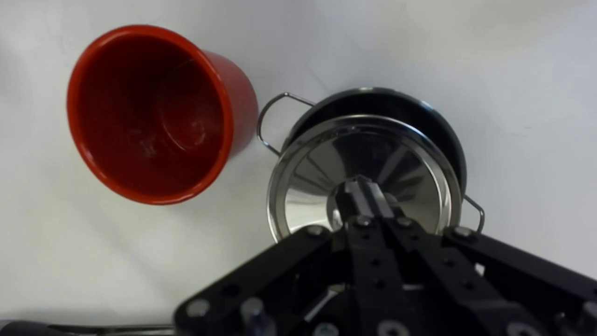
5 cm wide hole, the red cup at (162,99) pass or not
Nope
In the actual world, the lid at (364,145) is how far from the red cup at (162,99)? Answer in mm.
roughly 162 mm
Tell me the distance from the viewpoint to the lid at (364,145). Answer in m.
I'd say 0.175 m.
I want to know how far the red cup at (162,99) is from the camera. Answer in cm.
Somewhere near 25.5 cm.
